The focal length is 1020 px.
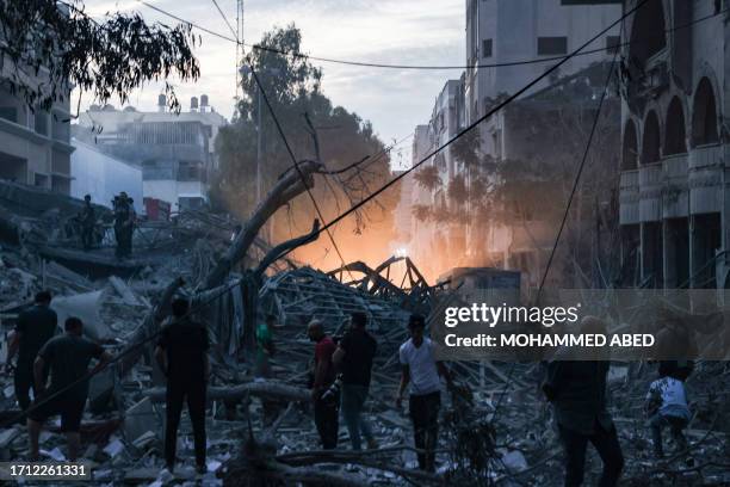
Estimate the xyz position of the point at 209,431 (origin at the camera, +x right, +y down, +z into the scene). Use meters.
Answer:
(-1.95, 2.36, 12.80)

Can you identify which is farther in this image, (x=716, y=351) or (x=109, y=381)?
(x=716, y=351)

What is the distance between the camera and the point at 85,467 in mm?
9672

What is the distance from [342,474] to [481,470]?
104cm

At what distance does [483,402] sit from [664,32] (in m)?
14.7

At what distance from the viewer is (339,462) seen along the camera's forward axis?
26.8ft

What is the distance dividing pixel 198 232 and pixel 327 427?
24279mm

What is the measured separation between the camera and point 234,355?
616 inches

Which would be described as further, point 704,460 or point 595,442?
point 704,460

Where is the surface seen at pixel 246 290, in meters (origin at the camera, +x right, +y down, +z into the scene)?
(-1.82, 0.72, 15.62)

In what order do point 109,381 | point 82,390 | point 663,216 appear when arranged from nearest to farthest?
point 82,390 < point 109,381 < point 663,216

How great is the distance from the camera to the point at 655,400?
34.5ft

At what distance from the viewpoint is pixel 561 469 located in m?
9.55

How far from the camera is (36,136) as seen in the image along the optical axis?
46.2m

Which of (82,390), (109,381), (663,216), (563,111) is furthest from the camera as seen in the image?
(563,111)

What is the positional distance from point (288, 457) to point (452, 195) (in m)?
42.1

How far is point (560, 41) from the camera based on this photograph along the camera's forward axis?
60.0 meters

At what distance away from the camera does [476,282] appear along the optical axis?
3350 centimetres

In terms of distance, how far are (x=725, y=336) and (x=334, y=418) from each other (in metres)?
10.1

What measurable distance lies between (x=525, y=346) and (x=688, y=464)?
10.3 metres

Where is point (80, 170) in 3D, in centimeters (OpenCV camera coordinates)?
(-1695, -437, 6075)

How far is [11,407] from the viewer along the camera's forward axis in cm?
1320

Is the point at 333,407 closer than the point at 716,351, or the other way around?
the point at 333,407
